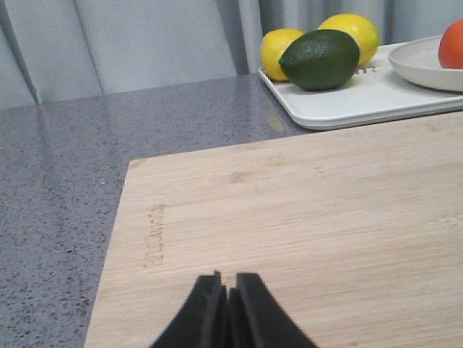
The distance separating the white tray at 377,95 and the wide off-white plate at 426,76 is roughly 4.9 cm.
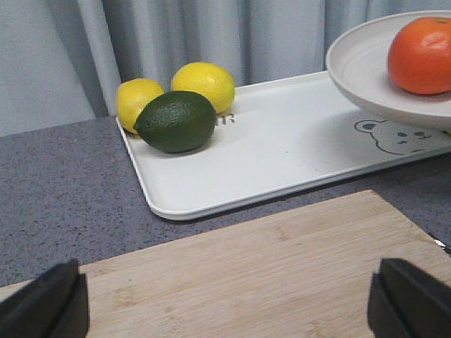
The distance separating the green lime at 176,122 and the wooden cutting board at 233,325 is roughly 24.3 cm.
